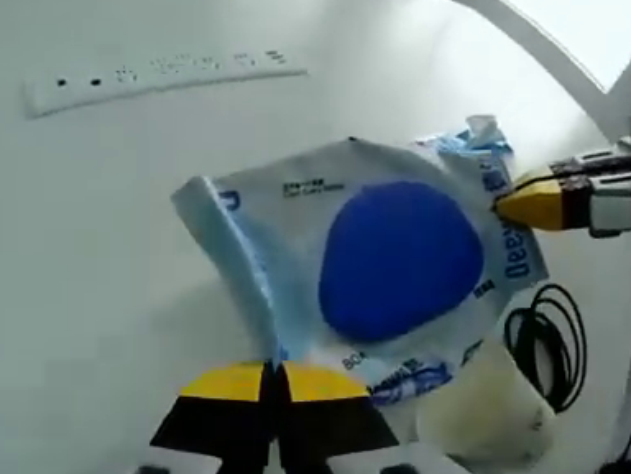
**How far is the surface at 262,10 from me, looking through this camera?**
Depth: 38.2 cm.

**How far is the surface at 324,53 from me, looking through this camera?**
Depth: 35.8 cm.

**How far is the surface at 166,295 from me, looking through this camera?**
Depth: 17.8 cm.

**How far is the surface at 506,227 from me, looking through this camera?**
Depth: 19.5 cm.

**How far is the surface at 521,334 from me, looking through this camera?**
Depth: 23.2 cm.

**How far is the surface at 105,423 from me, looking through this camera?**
Depth: 13.2 cm.

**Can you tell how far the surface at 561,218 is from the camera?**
The depth is 16.8 cm.

